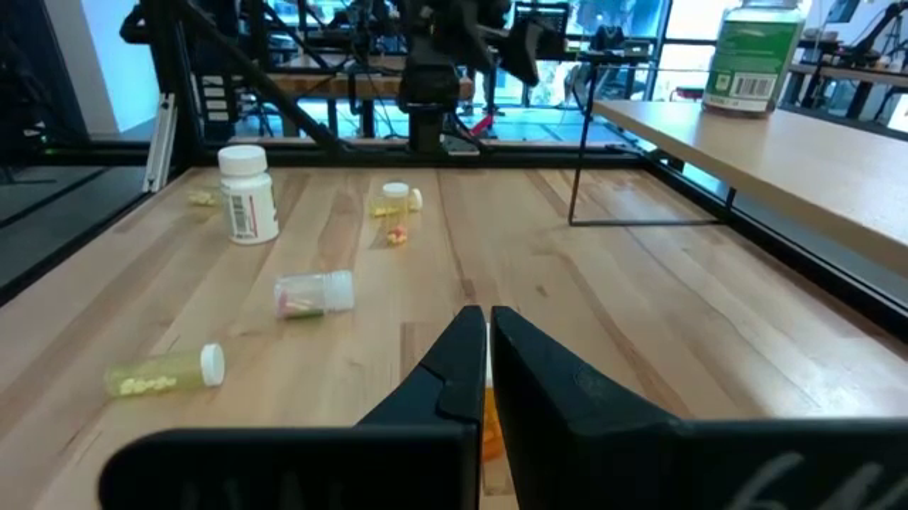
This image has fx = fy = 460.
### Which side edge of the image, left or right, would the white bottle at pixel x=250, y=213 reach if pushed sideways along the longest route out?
Right.

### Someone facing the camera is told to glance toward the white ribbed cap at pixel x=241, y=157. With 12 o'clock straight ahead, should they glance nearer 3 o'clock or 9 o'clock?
3 o'clock.

